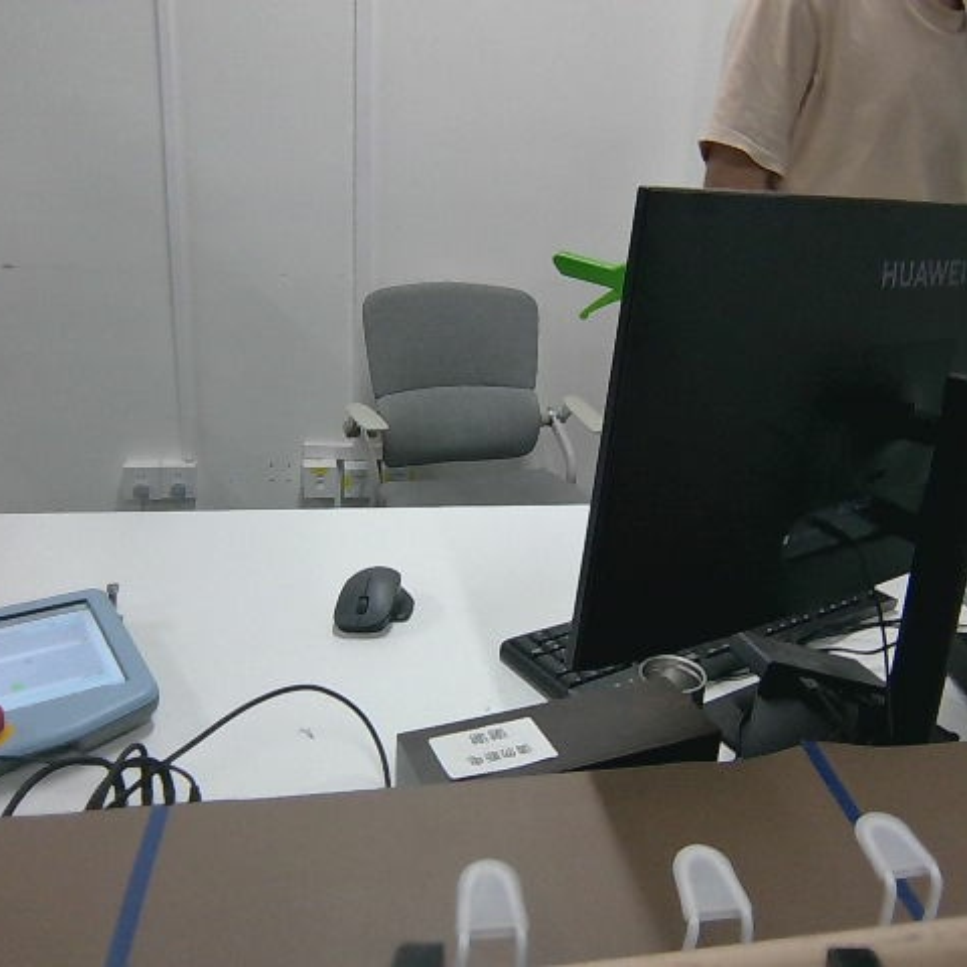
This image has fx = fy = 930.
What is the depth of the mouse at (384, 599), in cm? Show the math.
True span ≈ 7.4 cm
Opposite edges: (339, 599), (411, 599)
Span in pixels = 411 - 339 = 72 px
Depth = focal length · true span / span in pixels = 930 · 7.4 / 72 = 95.6 cm
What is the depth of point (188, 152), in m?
2.142
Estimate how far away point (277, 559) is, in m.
1.066
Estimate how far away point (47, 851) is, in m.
0.488
